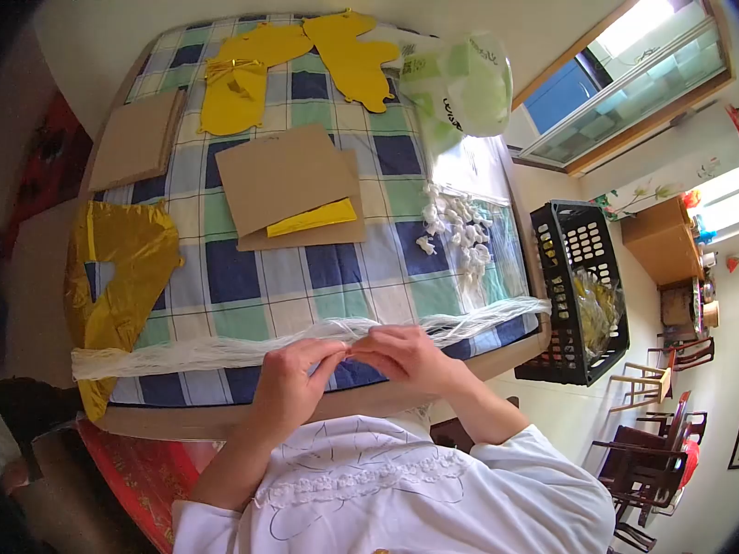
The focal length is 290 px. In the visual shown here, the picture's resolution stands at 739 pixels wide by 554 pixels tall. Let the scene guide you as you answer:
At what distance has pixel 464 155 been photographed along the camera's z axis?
1.741 ft

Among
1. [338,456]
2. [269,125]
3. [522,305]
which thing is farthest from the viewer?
[522,305]

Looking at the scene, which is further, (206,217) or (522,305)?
(522,305)

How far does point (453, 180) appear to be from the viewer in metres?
0.493

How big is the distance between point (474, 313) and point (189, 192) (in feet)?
1.635

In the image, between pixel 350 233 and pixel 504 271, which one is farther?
pixel 504 271

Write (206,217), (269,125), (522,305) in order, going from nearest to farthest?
(206,217), (269,125), (522,305)

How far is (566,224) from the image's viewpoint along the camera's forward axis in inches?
29.03

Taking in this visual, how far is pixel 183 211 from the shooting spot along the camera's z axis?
35.0 centimetres

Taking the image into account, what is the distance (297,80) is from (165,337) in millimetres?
508

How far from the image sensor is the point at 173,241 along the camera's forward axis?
0.329 m

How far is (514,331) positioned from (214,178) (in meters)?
0.582

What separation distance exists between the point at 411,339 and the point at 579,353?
0.513m

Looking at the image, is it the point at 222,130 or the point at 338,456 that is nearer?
the point at 338,456

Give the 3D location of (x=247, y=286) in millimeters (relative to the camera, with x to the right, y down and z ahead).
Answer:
(-169, 14, 368)

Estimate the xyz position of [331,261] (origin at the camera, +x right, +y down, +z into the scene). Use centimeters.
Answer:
(-5.5, -2.2, 41.0)

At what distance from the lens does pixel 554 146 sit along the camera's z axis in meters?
1.597

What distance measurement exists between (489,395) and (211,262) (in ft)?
1.368

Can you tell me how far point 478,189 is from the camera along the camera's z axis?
517 millimetres

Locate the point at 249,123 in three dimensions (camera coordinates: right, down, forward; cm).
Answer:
(-20.9, -26.2, 40.6)

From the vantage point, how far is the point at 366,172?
0.450 metres

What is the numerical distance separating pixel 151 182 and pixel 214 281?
0.209 m

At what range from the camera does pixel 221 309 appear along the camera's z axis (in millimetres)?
351
